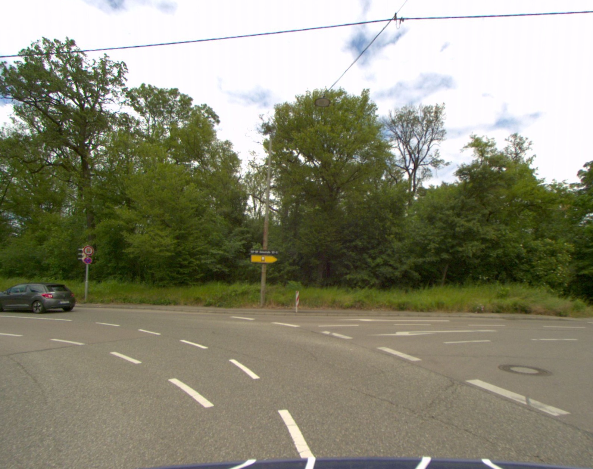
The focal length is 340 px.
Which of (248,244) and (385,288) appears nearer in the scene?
(385,288)

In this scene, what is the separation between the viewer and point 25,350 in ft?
28.0

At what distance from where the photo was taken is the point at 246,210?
90.3 ft

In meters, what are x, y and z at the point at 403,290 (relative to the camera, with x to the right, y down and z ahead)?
(6.84, 3.54, 20.85)

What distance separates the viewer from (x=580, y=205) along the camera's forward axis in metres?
24.4

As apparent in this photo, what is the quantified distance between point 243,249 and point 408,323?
13.7 m

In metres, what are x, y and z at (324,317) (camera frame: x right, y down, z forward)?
(1.40, 4.06, 16.01)

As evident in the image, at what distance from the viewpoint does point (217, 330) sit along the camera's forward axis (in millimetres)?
11757

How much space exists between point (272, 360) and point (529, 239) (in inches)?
775

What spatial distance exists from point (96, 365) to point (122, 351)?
135 centimetres

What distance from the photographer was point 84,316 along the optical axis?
15869 millimetres

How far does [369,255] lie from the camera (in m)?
22.6

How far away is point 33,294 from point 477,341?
1912 cm

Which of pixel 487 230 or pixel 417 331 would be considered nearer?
pixel 417 331

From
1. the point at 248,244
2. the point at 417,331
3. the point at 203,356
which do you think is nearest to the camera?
the point at 203,356

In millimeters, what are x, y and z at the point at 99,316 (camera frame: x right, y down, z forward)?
(-9303, 3927, 16204)

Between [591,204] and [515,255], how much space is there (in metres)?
9.31

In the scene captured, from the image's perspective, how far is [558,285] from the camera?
18704 millimetres

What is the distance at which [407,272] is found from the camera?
2158cm

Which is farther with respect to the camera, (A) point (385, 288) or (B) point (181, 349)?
(A) point (385, 288)

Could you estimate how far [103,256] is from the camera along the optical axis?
1112 inches

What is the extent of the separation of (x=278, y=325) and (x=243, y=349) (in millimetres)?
4710

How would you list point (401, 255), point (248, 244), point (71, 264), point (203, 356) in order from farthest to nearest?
point (71, 264)
point (248, 244)
point (401, 255)
point (203, 356)
